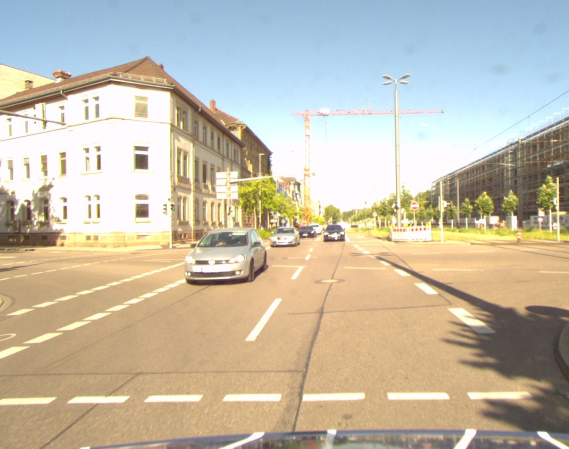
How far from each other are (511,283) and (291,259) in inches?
401

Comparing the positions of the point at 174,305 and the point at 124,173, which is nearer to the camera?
the point at 174,305

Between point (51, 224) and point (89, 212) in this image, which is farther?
point (51, 224)

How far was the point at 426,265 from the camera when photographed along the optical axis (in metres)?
14.5

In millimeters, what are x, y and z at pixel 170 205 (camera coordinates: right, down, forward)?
(-8290, -1459, 32477)

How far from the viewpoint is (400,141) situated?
30.0m

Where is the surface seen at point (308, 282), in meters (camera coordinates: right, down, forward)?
(0.75, 1.61, 11.28)

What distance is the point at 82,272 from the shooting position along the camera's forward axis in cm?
1599

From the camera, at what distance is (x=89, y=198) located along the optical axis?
33.4m

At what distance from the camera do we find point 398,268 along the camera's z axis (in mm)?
13930

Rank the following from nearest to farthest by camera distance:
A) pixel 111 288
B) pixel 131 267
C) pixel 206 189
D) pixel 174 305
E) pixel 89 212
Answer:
pixel 174 305, pixel 111 288, pixel 131 267, pixel 89 212, pixel 206 189

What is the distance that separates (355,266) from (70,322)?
923 centimetres

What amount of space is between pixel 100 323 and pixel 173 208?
75.8ft

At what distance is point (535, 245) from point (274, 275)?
1994cm

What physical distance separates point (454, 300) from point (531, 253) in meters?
13.4

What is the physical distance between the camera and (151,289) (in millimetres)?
11733

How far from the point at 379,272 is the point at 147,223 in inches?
906

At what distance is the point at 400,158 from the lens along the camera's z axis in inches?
1183

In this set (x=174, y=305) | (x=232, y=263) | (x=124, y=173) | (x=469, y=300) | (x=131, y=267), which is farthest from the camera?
(x=124, y=173)

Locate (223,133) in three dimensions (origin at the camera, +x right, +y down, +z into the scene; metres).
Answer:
(-6.40, -10.20, 47.13)

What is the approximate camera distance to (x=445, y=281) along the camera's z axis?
1047cm

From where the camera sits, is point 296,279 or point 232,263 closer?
point 232,263

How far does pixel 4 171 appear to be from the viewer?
39663 millimetres
